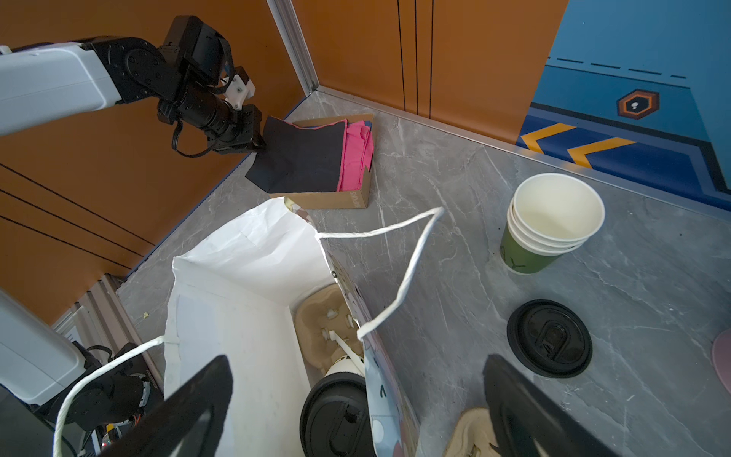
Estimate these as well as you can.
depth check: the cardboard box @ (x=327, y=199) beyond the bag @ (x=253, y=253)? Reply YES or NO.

YES

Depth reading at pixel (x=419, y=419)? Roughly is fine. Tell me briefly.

346 mm from the camera.

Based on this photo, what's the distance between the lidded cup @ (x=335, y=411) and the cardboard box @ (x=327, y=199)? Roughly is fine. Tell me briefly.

Close to 352 mm.

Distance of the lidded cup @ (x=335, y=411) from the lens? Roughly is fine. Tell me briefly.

236 mm or so.

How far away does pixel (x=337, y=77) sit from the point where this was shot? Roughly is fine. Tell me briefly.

Looks like 747 mm.

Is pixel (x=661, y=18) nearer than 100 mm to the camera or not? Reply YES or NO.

NO

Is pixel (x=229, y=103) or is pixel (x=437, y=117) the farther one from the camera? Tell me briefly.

Pixel (x=437, y=117) is further.

